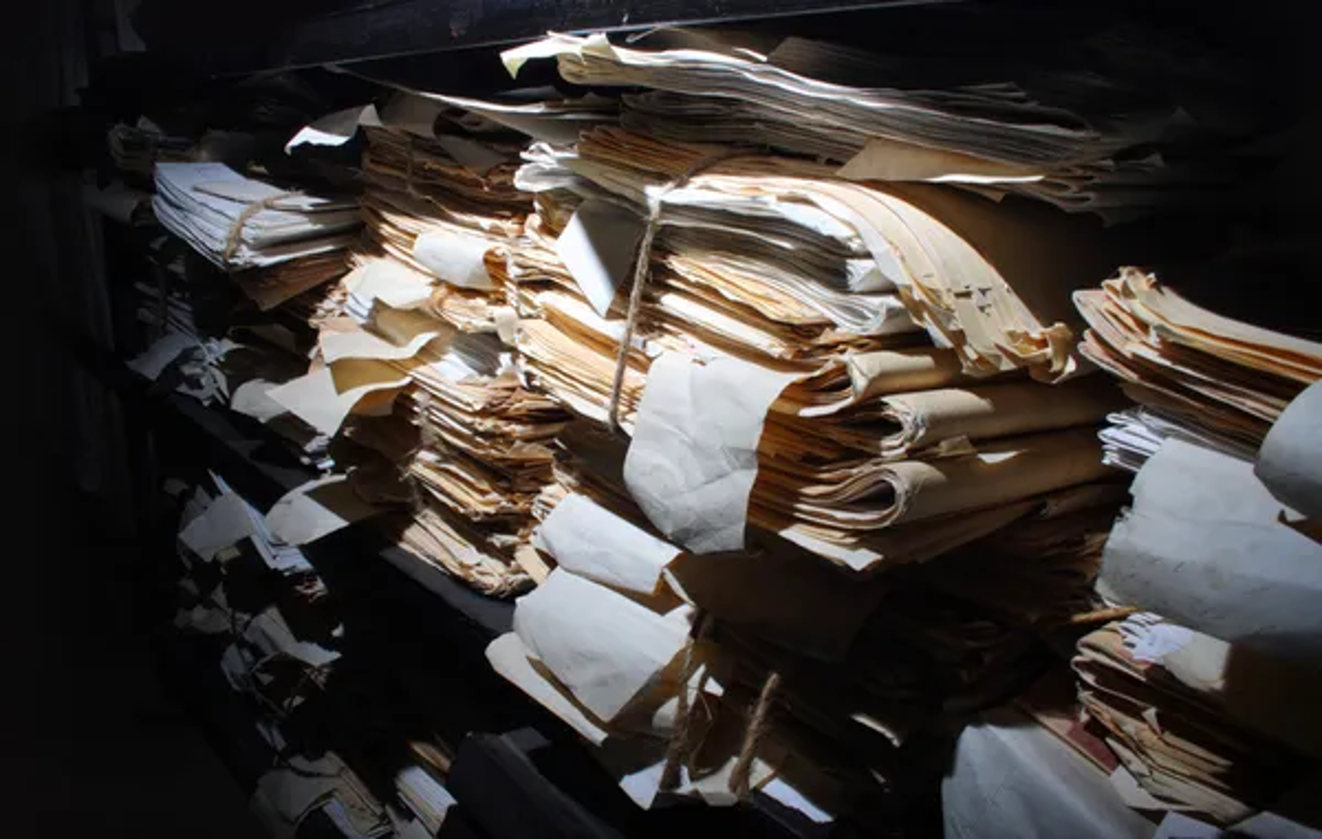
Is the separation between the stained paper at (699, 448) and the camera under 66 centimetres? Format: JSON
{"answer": true}
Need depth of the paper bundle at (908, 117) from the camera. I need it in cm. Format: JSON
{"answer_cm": 49.0}
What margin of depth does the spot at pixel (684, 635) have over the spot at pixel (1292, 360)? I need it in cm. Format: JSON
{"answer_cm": 20.5}
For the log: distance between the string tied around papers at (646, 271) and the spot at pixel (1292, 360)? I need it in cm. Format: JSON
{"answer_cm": 30.0}
